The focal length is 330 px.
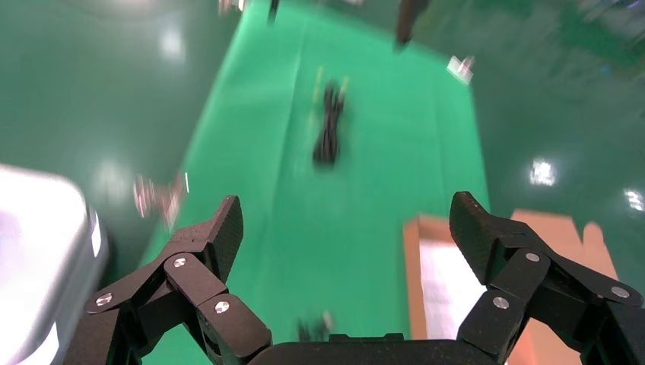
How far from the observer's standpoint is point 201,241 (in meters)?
0.111

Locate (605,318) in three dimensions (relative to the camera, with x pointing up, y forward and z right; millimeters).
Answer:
(-34, 83, 71)

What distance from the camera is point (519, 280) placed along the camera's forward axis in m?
0.089

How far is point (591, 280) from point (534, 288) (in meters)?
0.021

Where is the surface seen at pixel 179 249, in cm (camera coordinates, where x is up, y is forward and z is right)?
(-2.1, 10.7, -4.7)

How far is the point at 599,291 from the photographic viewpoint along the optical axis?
0.087m

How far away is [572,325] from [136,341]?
0.404 feet

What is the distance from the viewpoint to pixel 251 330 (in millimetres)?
75

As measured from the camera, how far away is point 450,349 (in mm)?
68

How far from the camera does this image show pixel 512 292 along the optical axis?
3.32 inches

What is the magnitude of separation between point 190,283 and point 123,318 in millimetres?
18

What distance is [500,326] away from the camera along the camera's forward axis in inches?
2.87

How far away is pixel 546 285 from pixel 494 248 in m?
0.020

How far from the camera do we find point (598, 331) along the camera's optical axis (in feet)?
0.281

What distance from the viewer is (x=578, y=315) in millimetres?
92

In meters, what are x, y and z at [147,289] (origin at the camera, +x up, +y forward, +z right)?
(-0.029, 0.094, -0.051)
